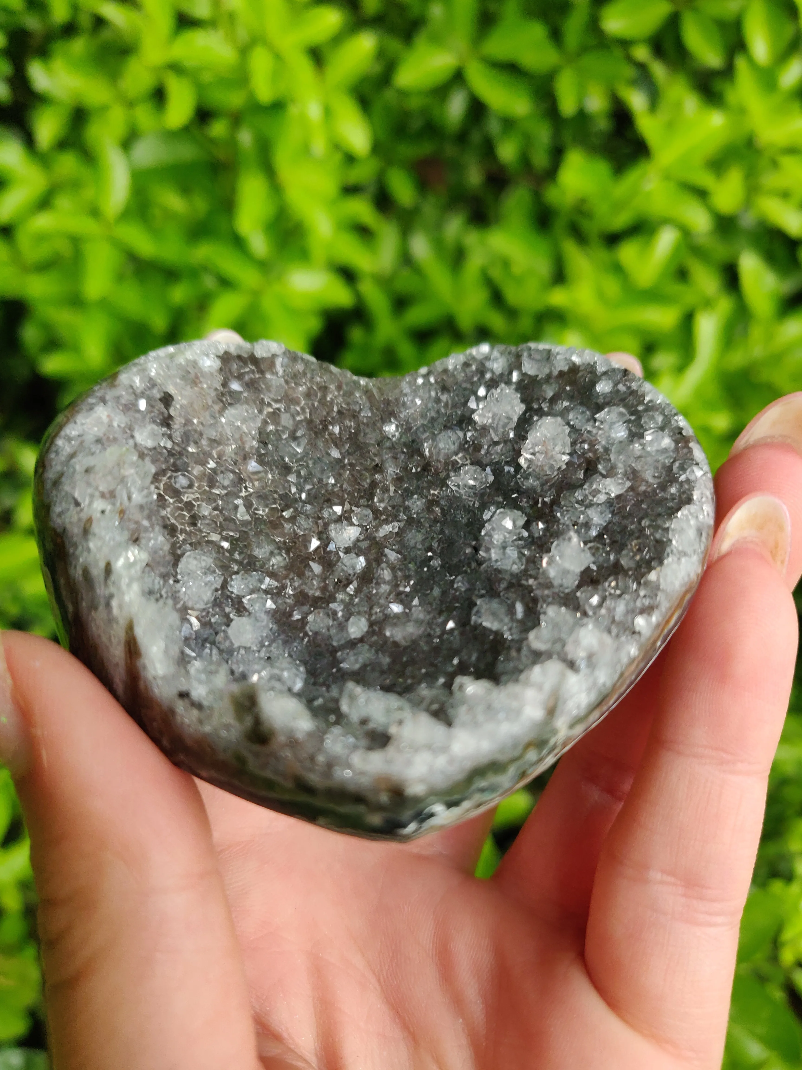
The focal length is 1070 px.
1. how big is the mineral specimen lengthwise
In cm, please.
8.2 centimeters
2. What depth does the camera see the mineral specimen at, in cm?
13.8 centimeters
